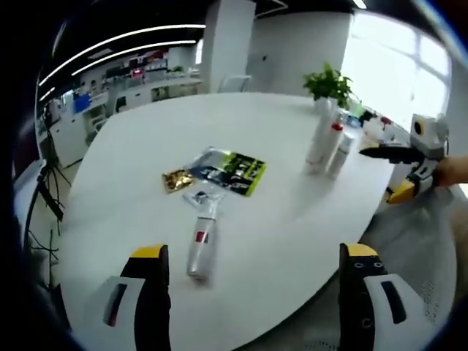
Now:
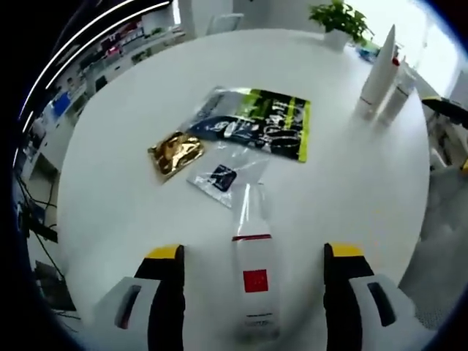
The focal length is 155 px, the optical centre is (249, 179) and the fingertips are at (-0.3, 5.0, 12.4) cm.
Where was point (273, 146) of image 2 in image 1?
[233, 187]
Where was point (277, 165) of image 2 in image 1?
[231, 197]
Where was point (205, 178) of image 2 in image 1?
[192, 196]
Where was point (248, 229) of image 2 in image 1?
[205, 216]
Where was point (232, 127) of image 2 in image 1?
[212, 173]
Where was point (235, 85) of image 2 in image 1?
[222, 147]
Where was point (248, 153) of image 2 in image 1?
[218, 188]
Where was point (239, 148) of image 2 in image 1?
[214, 185]
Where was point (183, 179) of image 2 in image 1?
[180, 194]
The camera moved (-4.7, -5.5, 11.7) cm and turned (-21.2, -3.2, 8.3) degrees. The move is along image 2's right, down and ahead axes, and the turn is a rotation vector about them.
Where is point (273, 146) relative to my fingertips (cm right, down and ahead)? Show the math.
Same point in image 1: (233, 187)
Lens distortion: small
Corrected for the turn = (233, 187) rotated by (21.2, 3.2, -8.3) degrees = (238, 130)
Disparity in x = 238 - 273 = -35 px
Pixels from centre = 238 - 249 = -11 px
Depth = (focal length * move right - pixels from centre * move ahead) / disparity = (155 * (-4.7) - (-11) * 11.7) / (-35) = (-728.5 - (-128.7)) / (-35) = -599.8 / (-35) = 17.1 cm
Right of the camera: about 2.7 cm
Down from the camera: about -3.8 cm
From the fingertips = (right, down, depth) - fingertips = (2.7, -3.8, 17.1) - (-0.3, 5.0, 12.4) = (3.0, -8.8, 4.7) cm
Between the fingers? no
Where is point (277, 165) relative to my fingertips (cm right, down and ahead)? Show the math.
Same point in image 1: (231, 197)
Lens distortion: small
Corrected for the turn = (231, 197) rotated by (21.2, 3.2, -8.3) degrees = (238, 141)
Disparity in x = 238 - 277 = -39 px
Pixels from centre = 238 - 249 = -11 px
Depth = (focal length * move right - pixels from centre * move ahead) / disparity = (155 * (-4.7) - (-11) * 11.7) / (-39) = (-728.5 - (-128.7)) / (-39) = -599.8 / (-39) = 15.4 cm
Right of the camera = (x - centre x) * depth / focal length = (277 - 249) * 15.4 / 155 = 2.8 cm
Down from the camera = (y - centre y) * depth / focal length = (165 - 179) * 15.4 / 155 = -1.4 cm
From the fingertips = (right, down, depth) - fingertips = (2.8, -1.4, 15.4) - (-0.3, 5.0, 12.4) = (3.1, -6.4, 3.0) cm
Between the fingers? no
